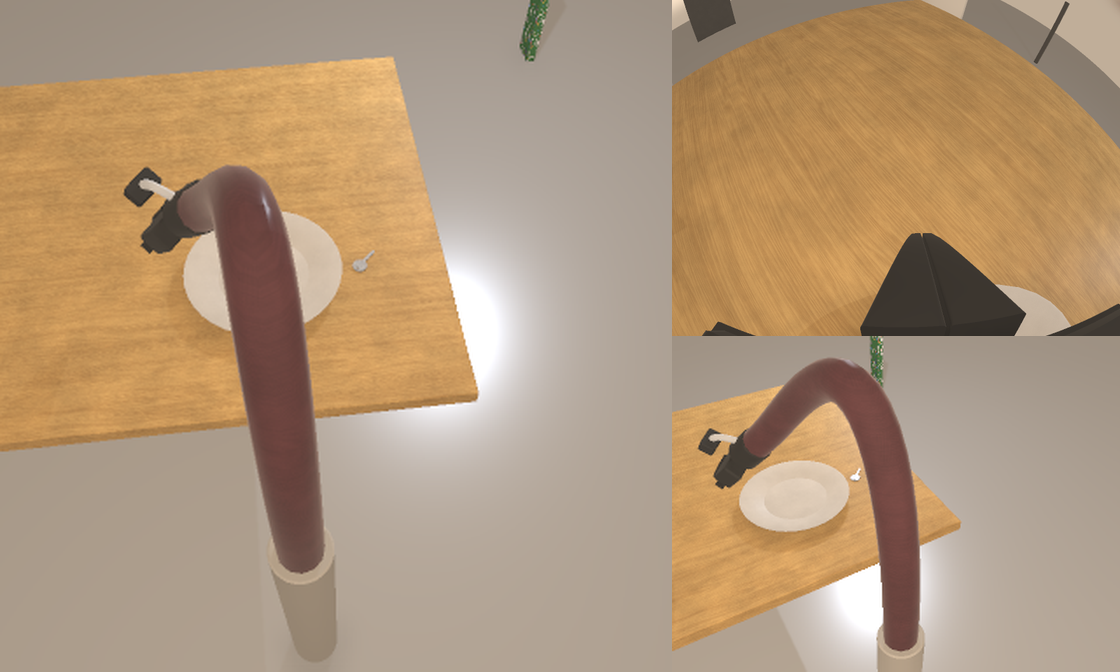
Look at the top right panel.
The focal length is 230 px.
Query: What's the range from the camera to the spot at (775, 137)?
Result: about 24.3 cm
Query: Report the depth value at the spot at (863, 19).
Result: about 43.4 cm
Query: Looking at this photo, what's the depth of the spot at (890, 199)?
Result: about 22.1 cm
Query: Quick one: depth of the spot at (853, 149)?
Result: about 24.7 cm
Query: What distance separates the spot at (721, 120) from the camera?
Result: about 24.7 cm
